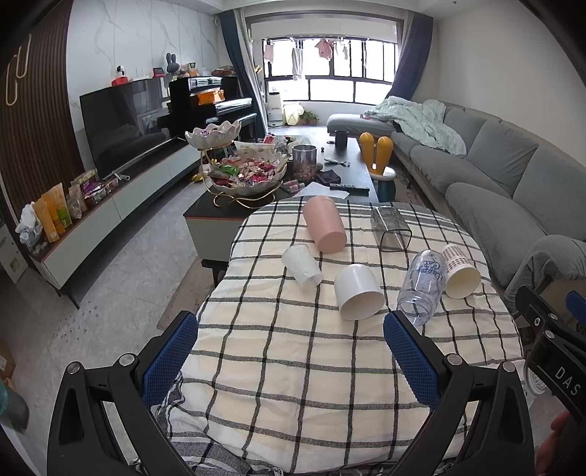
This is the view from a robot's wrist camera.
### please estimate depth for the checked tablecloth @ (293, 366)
~26.8 centimetres

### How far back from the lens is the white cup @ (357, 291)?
~28.4 centimetres

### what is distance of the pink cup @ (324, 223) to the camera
~41.2 centimetres

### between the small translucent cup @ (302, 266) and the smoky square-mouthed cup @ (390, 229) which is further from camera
the smoky square-mouthed cup

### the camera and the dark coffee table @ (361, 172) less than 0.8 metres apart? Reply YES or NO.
NO

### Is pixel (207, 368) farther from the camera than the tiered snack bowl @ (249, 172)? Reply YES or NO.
NO

